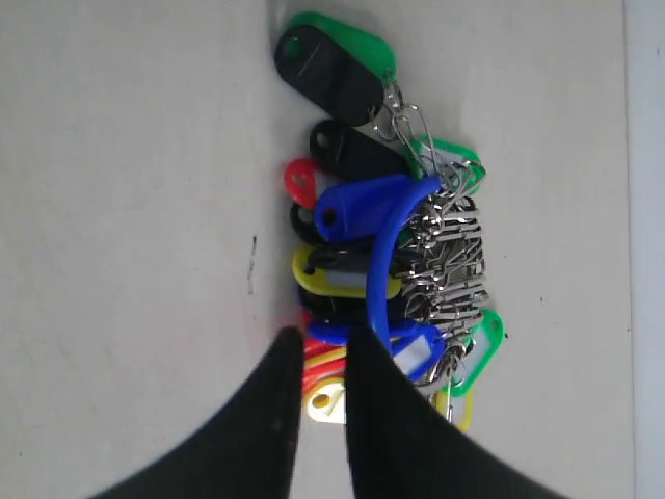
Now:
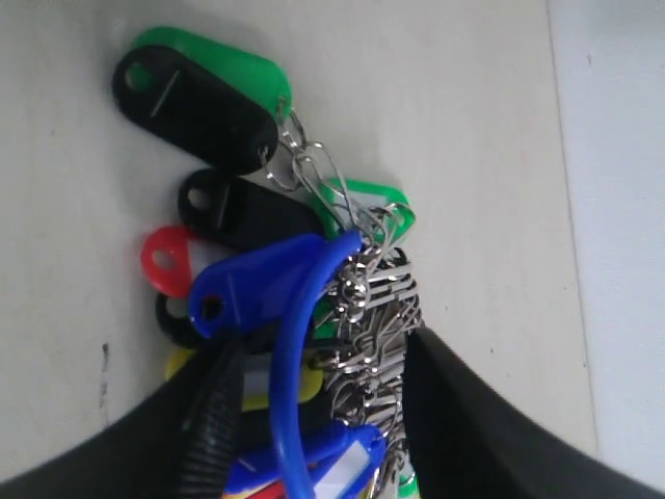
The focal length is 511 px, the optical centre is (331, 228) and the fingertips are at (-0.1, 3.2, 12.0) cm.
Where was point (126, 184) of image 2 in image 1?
[277, 125]
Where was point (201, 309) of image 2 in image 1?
[321, 218]
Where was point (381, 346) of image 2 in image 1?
[447, 273]
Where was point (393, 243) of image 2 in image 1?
[464, 192]
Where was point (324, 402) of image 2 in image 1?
[400, 305]
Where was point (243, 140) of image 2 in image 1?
[357, 100]
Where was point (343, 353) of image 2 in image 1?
[417, 267]
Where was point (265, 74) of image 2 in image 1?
[378, 49]
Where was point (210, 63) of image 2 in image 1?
[339, 39]
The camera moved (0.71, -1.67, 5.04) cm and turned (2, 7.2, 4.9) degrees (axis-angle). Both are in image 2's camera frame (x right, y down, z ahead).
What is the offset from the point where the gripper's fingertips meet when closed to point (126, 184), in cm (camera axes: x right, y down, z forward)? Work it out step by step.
Same point in image 1: (277, 125)
Lens distortion: small
Without the rotation = (277, 125) rotated by (-2, -7.2, -4.9) degrees = (203, 149)
Disparity in x = 203 - 126 = 77 px
Pixels from centre = 203 - 331 = -128 px
Depth = (focal length * move right - pixels from centre * move ahead) / disparity = (511 * 0.71 - (-128) * 5.04) / 77 = (362.81 - (-645.12)) / 77 = 1007.93 / 77 = 13.1 cm
Right of the camera = (x - centre x) * depth / focal length = (126 - 331) * 13.1 / 511 = -5.3 cm
Down from the camera = (y - centre y) * depth / focal length = (184 - 228) * 13.1 / 511 = -1.1 cm
Offset = (right, down, depth) - fingertips = (-5.3, -1.1, 13.1) - (-0.1, 3.2, 12.0) = (-5.2, -4.3, 1.1) cm
Between the fingers? no
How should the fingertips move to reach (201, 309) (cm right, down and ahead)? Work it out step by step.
Same point in image 1: (321, 218)
Lens distortion: small
Without the rotation = (321, 218) rotated by (-2, -7.2, -4.9) degrees = (256, 239)
Disparity in y = 239 - 309 = -70 px
Pixels from centre = 239 - 228 = 11 px
Depth = (focal length * move down - pixels from centre * move ahead) / disparity = (511 * (-1.67) - 11 * 5.04) / (-70) = (-853.37 - 55.44) / (-70) = -908.81 / (-70) = 13.0 cm
Right of the camera = (x - centre x) * depth / focal length = (201 - 331) * 13.0 / 511 = -3.3 cm
Down from the camera = (y - centre y) * depth / focal length = (309 - 228) * 13.0 / 511 = 2.1 cm
Offset = (right, down, depth) - fingertips = (-3.3, 2.1, 13.0) - (-0.1, 3.2, 12.0) = (-3.2, -1.1, 1.0) cm
Between the fingers? maybe
